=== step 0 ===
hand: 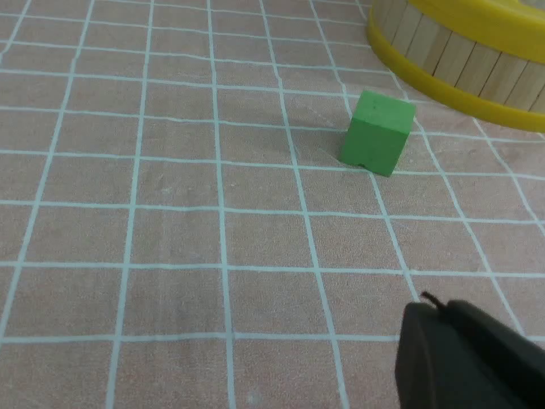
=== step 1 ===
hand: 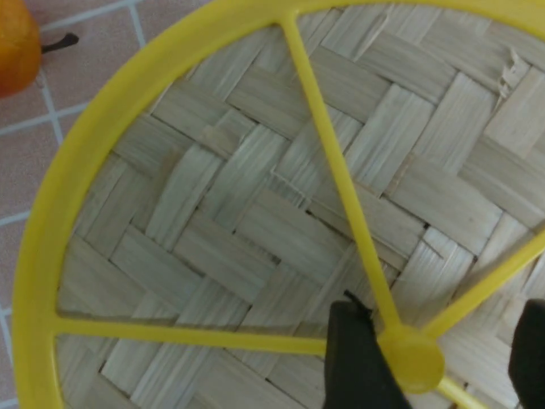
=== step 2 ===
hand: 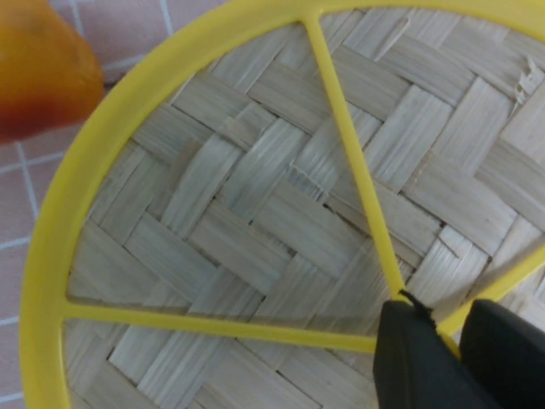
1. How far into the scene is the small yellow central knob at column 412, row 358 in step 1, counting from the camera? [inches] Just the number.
5.1
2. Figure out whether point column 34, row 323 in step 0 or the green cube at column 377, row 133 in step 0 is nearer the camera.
point column 34, row 323 in step 0
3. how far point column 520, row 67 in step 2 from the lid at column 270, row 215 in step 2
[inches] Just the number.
3.4
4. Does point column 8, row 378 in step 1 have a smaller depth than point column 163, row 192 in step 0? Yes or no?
yes
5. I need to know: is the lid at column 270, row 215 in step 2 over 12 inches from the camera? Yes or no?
no
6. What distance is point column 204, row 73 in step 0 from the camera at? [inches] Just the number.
14.5
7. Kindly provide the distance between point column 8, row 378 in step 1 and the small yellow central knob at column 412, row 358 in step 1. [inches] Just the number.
7.4
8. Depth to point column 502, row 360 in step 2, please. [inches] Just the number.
3.9
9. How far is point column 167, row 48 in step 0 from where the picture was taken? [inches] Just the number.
15.1
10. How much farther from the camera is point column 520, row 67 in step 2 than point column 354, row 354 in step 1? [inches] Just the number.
2.5
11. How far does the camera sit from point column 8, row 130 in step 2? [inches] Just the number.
9.6
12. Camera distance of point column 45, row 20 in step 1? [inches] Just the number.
9.1
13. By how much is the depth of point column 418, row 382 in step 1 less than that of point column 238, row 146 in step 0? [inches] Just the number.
7.5
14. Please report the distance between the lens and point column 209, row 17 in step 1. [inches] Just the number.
6.1
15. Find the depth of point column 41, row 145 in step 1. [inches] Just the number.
9.1
